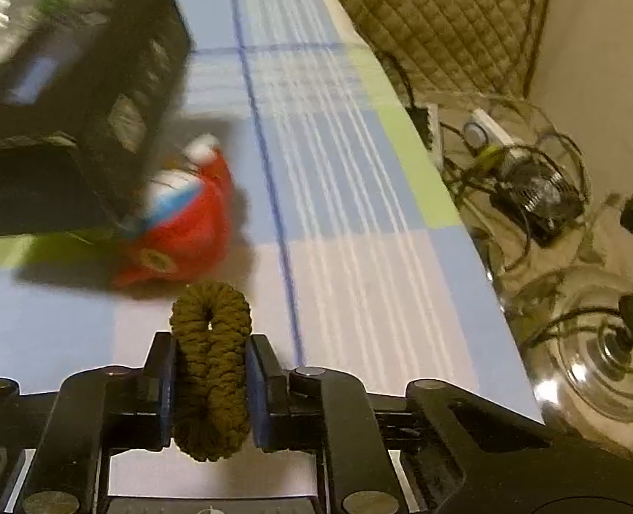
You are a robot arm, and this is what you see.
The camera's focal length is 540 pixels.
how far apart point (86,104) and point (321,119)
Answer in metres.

Around 0.175 m.

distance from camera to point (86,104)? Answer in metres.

Around 0.165 m.

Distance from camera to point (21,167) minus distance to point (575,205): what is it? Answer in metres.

Around -0.556 m.

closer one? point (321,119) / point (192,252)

Point (192,252).

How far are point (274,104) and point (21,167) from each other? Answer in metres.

Around 0.187 m.

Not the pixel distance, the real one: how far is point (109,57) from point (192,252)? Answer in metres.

Around 0.082 m.

